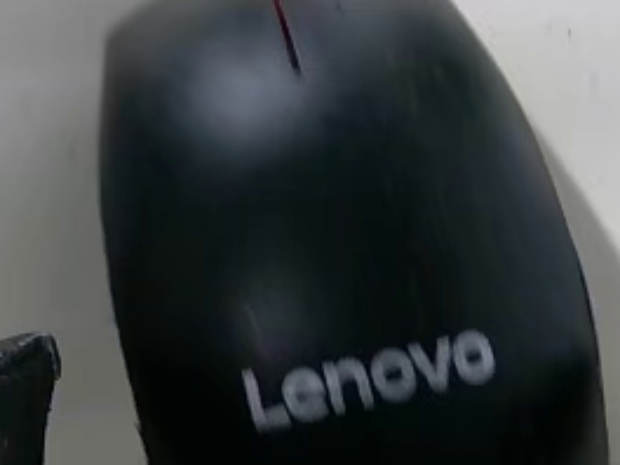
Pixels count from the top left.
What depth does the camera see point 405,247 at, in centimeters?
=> About 11.0 centimeters.
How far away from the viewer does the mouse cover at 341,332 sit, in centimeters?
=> It's roughly 10.3 centimeters from the lens.
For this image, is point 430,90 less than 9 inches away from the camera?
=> Yes
